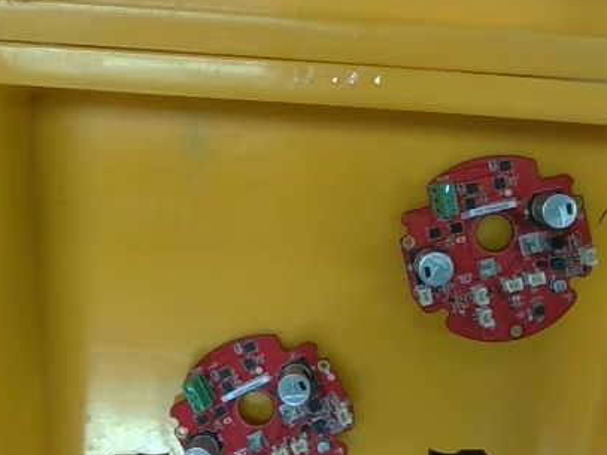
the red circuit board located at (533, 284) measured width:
9 centimetres
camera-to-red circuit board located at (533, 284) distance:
28 centimetres
